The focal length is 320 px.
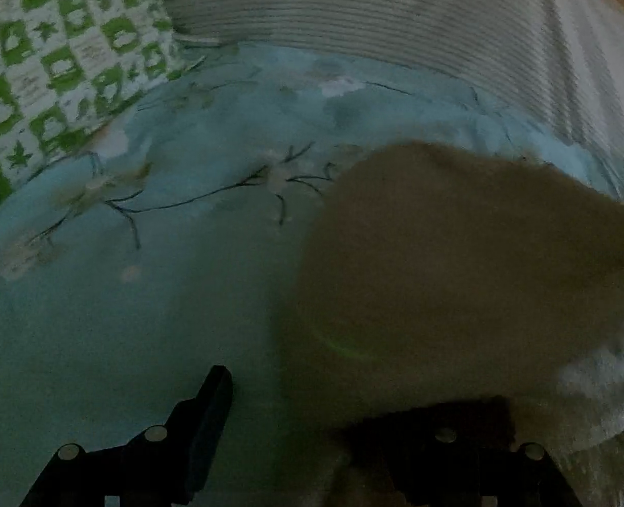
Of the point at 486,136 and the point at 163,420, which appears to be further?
the point at 486,136

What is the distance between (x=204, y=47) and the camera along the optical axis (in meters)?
0.350

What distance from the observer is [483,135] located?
0.277m

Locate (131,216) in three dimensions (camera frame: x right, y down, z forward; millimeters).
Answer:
(-105, -24, 164)

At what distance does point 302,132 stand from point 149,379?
20.2 centimetres

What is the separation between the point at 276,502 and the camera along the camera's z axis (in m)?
0.083

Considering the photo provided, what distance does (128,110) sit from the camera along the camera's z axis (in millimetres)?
257

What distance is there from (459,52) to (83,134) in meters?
0.452

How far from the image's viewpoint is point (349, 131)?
0.804 ft

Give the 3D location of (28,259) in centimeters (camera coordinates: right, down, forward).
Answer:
(-17.8, -0.3, 14.1)

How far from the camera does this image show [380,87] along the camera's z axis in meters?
0.306

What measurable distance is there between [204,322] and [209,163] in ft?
0.398

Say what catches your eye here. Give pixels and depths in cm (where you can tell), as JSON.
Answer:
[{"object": "beige garment", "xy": [449, 276]}, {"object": "blue bedsheet", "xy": [112, 317], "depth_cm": 12.3}]

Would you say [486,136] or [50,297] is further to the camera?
[486,136]

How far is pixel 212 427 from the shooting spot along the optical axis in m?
0.083

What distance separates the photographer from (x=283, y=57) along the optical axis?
1.061 feet

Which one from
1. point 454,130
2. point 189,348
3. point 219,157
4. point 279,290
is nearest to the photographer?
point 189,348

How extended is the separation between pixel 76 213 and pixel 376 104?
0.270 meters
